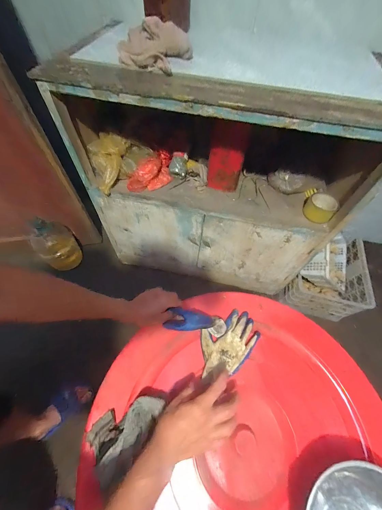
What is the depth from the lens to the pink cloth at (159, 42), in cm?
54.9
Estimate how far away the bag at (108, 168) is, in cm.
76.8
